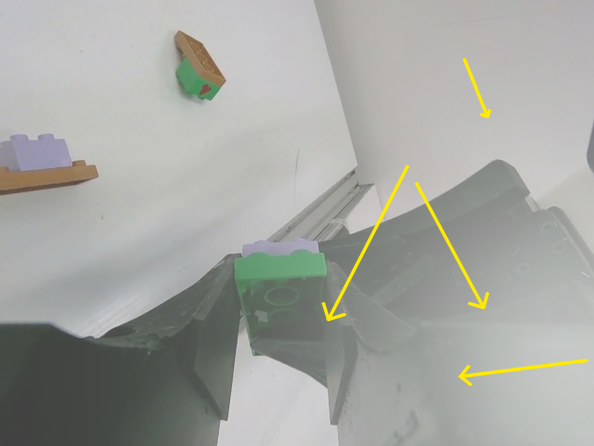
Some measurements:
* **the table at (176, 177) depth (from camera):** 14.2 inches
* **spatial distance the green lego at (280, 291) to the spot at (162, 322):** 2.4 inches
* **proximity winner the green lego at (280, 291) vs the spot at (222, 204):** the green lego at (280, 291)
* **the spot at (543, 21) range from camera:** 21.9 inches
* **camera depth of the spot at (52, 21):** 10.8 inches
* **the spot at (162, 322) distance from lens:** 3.1 inches
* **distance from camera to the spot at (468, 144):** 26.7 inches
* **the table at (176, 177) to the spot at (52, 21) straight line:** 6.0 inches
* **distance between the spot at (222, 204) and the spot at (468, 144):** 19.7 inches
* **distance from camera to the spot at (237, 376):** 15.6 inches
